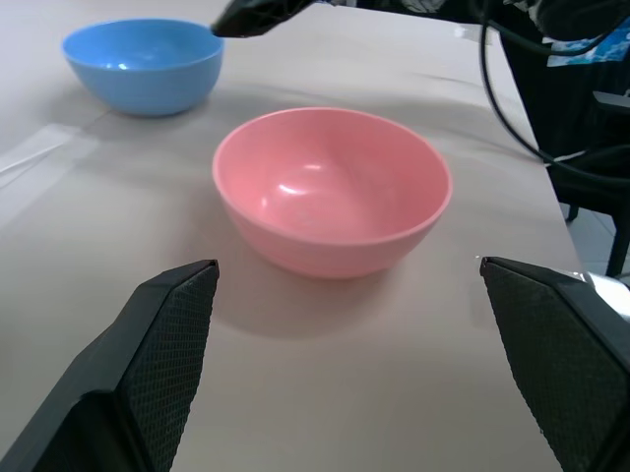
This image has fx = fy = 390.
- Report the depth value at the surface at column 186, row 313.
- 8.0 centimetres
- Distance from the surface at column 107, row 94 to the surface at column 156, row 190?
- 11.3 centimetres
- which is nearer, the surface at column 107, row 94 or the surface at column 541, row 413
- the surface at column 541, row 413
